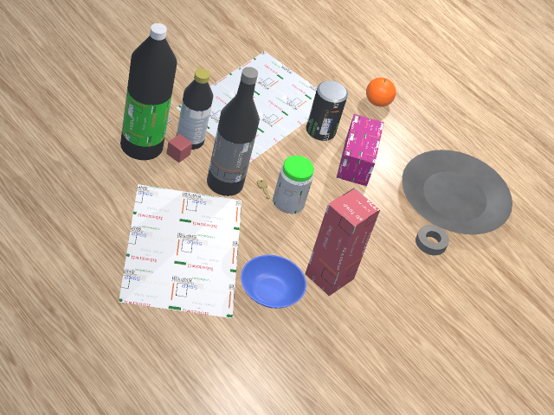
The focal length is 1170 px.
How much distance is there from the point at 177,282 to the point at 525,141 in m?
0.917

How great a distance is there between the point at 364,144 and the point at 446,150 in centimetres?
21.7

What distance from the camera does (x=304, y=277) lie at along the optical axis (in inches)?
87.36

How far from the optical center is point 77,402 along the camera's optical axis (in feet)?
6.511

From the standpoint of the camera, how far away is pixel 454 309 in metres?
2.278

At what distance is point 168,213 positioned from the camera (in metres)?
2.304

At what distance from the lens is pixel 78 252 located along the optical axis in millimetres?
2197

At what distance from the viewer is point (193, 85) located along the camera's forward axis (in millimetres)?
2329

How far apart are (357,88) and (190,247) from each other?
0.636 m

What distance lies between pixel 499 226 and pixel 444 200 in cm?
12.9

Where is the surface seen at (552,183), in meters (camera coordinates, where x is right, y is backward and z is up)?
(0.603, -2.569, 0.052)

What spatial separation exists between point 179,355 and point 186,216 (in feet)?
1.085

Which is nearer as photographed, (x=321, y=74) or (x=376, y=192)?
(x=376, y=192)

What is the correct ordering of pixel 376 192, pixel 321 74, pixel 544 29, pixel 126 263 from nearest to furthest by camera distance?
pixel 126 263 < pixel 376 192 < pixel 321 74 < pixel 544 29

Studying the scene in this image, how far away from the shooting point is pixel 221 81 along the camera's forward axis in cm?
258.8

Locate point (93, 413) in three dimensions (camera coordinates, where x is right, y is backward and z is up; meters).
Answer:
(-0.308, -1.976, -0.347)

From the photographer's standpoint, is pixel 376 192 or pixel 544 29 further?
pixel 544 29

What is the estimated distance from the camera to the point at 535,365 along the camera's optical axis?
222.3 cm

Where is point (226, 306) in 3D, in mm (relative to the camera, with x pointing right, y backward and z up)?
(-94, -2178, -184)

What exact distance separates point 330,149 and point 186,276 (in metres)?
0.487

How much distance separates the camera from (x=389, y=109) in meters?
2.632

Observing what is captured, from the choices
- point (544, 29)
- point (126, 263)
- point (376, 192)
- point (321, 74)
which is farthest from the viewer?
point (544, 29)
